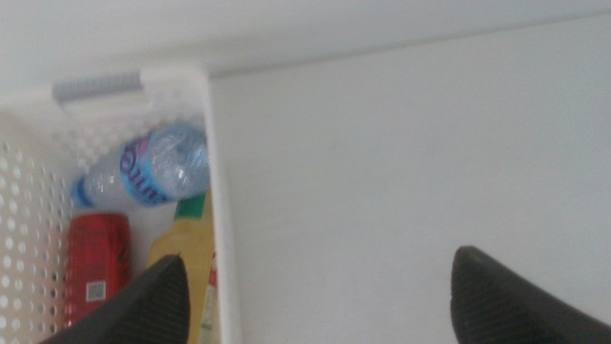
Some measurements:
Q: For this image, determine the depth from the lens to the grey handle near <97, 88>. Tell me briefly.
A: 0.361 metres from the camera.
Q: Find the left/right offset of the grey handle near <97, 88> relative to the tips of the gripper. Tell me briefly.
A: Probably 0.176 metres to the left.
